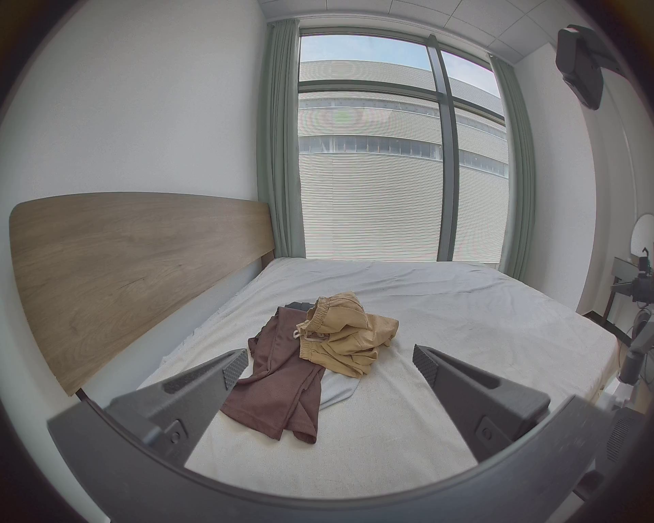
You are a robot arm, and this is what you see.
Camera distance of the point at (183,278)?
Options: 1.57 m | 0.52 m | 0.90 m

0.52 m

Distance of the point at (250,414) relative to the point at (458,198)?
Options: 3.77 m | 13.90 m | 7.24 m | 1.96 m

1.96 m

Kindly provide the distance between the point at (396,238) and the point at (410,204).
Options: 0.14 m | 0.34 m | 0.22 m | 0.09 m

0.34 m

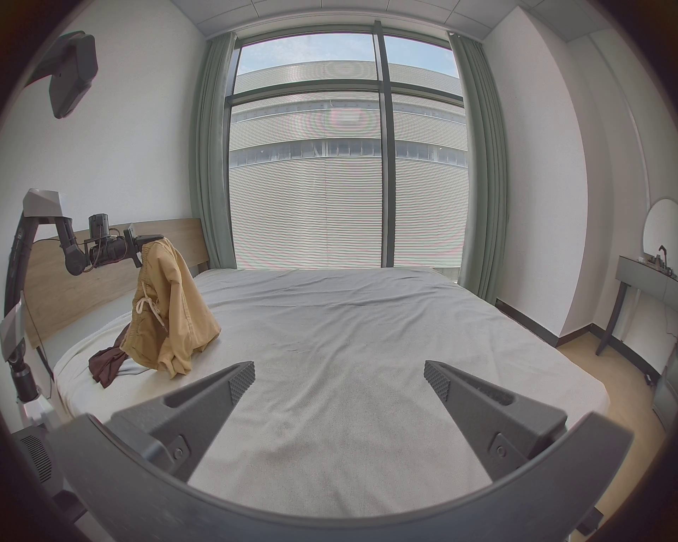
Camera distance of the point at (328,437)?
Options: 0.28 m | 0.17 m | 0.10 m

0.28 m

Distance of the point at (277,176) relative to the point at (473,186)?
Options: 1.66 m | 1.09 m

1.66 m

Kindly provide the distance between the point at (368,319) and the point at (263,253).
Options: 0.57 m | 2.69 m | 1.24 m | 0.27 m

1.24 m

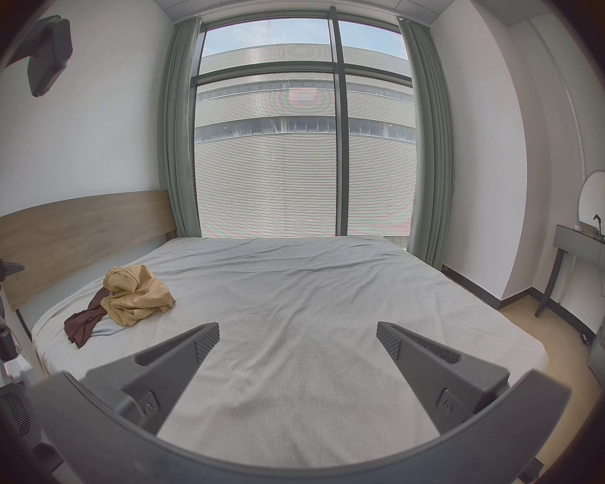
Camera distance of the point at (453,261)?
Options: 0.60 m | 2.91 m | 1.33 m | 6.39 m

1.33 m

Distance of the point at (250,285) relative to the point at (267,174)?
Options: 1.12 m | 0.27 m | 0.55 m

1.12 m

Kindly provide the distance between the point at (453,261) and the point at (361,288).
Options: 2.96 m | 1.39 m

1.39 m

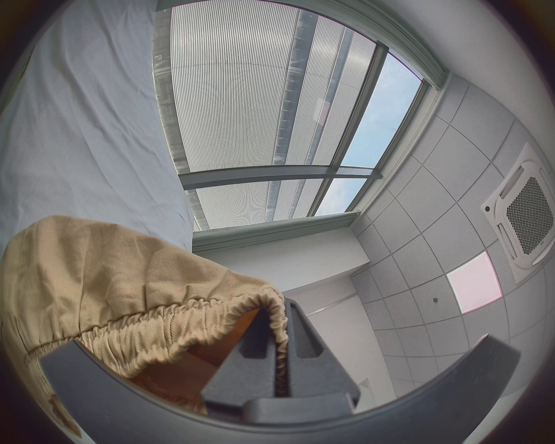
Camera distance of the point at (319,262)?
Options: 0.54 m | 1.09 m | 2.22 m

2.22 m

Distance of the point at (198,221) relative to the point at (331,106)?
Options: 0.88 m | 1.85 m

1.85 m

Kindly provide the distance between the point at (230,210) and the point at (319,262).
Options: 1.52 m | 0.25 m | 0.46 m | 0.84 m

1.52 m

